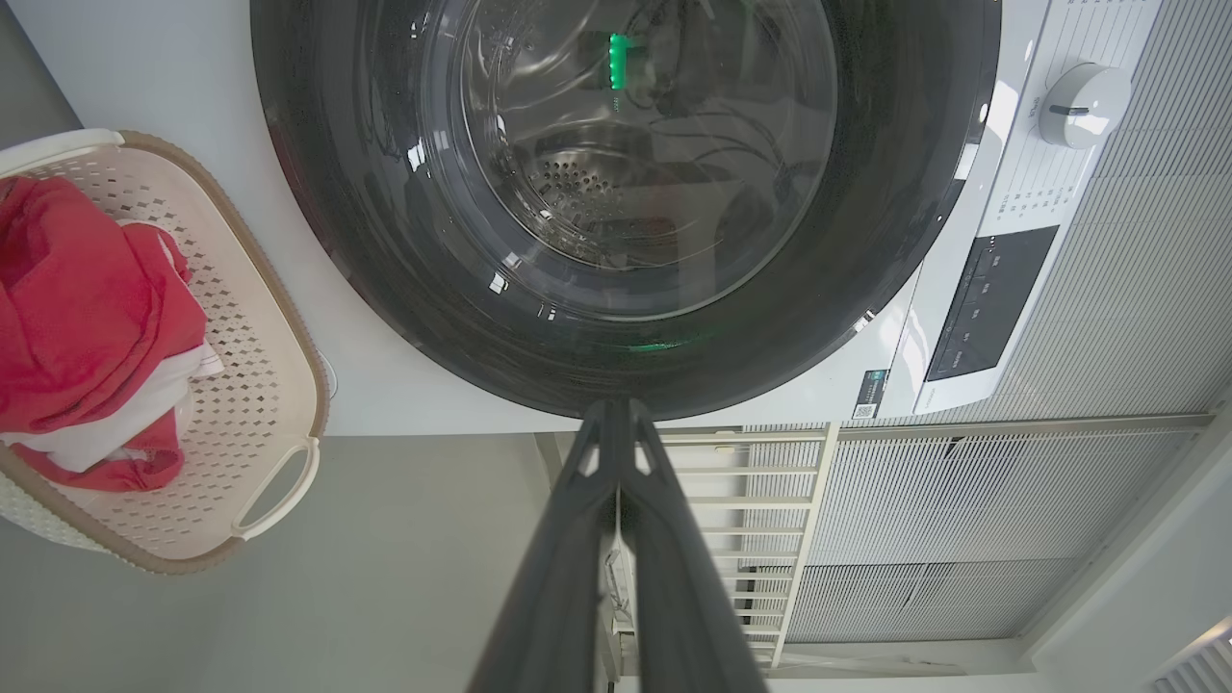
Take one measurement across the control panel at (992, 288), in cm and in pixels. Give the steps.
Actual size ≈ 15.1 cm
Opposite edges: (954, 376), (1017, 232)
Size in the image = √((1017 - 954)² + (376 - 232)²) = 157 px
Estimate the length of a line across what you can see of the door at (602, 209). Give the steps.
Actual size ≈ 48.1 cm
Opposite edges: (302, 209), (950, 209)
Size in the image = 950 - 302 = 648 px
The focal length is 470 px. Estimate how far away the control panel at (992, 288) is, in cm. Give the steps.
Distance from the camera = focal length × actual size / size in the image = 470 × 15.1 / 157 = 45.2 cm
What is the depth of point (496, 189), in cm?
41.7
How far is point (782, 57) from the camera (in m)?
0.33
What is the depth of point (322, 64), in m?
0.31
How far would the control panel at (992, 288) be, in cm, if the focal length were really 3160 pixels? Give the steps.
Distance from the camera = focal length × actual size / size in the image = 3160 × 15.1 / 157 = 303.9 cm
